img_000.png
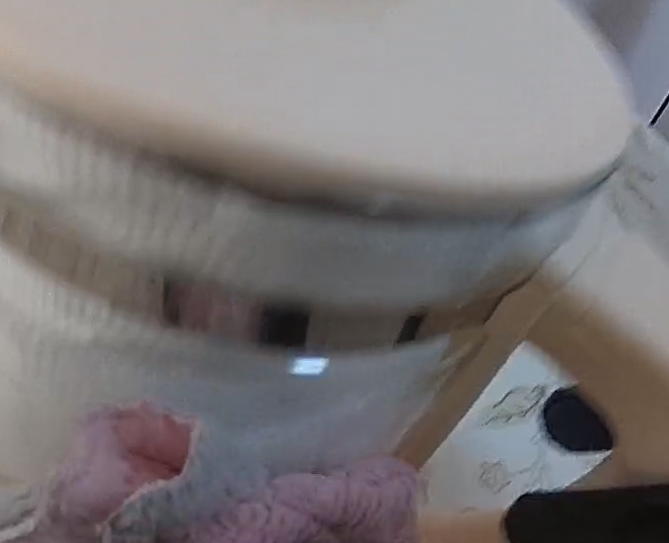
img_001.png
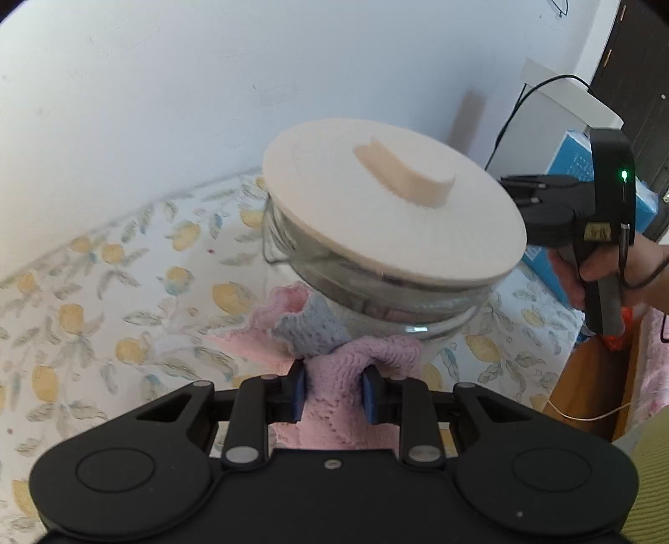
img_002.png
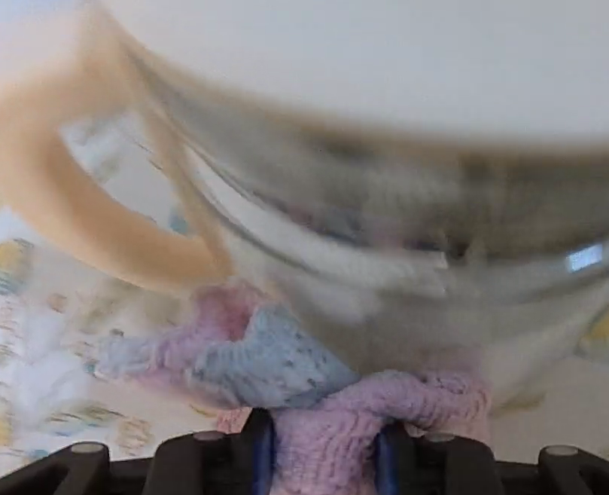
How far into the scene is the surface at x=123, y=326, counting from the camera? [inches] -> 9.9 in.
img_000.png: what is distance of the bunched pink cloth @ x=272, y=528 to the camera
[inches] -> 4.8 in.
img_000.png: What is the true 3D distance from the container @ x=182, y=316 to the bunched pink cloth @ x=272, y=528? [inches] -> 1.6 in.
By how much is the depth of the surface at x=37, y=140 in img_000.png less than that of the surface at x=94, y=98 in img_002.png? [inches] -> 1.7 in.
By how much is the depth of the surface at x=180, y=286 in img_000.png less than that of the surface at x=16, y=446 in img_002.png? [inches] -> 4.7 in.
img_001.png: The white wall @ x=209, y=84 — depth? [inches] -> 11.9 in.
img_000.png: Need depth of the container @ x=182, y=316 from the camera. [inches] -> 4.3 in.
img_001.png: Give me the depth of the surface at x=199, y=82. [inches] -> 11.4 in.
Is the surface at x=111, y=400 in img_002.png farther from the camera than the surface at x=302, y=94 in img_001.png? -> No.
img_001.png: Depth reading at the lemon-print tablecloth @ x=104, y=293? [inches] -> 10.6 in.
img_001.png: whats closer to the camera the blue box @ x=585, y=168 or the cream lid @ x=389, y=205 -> The cream lid.
